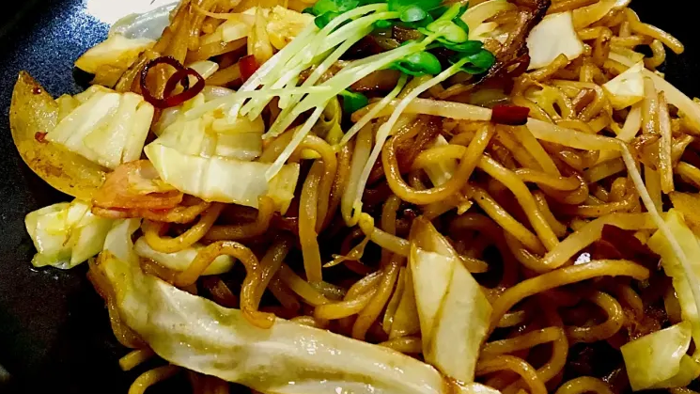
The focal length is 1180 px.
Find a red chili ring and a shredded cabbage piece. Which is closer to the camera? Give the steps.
Red chili ring: pixel (171, 83), depth ≈ 26.8 cm
Shredded cabbage piece: pixel (305, 363), depth ≈ 23.4 cm
Depths: 23.4 < 26.8
Closer: shredded cabbage piece
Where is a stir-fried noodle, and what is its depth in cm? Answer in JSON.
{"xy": [401, 206], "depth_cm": 25.4}
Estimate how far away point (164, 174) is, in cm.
24.6
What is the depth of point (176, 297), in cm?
24.1
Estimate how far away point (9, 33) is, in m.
0.294
